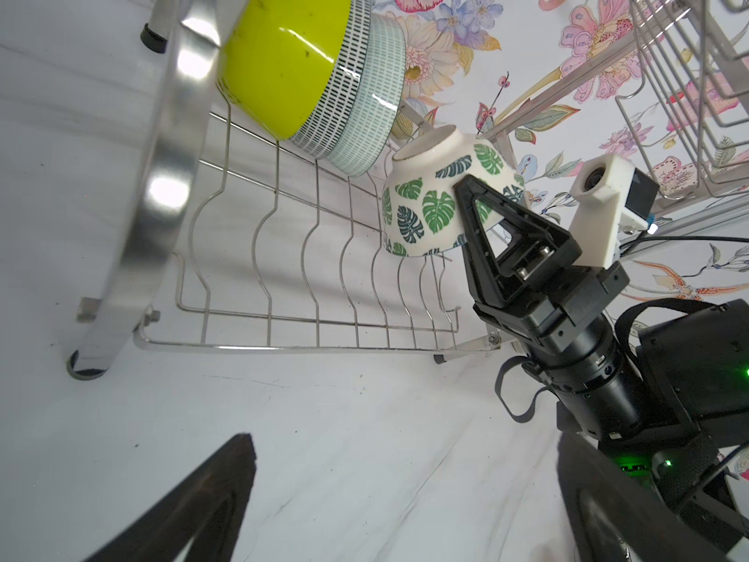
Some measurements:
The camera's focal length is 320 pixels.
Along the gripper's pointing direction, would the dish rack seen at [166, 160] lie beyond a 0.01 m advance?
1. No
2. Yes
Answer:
2.
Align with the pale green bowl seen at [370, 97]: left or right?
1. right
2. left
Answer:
2.
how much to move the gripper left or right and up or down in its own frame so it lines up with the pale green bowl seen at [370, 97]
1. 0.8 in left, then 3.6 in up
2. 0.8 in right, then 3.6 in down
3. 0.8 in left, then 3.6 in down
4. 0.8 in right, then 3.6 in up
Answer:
1.
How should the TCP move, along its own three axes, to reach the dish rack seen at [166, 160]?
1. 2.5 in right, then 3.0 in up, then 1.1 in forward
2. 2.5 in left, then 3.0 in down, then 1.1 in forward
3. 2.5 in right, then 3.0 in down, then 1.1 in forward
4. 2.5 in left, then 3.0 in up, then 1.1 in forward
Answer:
4.
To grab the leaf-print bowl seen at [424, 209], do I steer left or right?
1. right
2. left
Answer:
1.
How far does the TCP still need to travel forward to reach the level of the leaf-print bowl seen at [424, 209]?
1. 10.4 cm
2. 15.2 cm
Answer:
2.
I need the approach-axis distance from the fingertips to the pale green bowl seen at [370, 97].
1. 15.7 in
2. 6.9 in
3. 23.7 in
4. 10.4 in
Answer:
2.
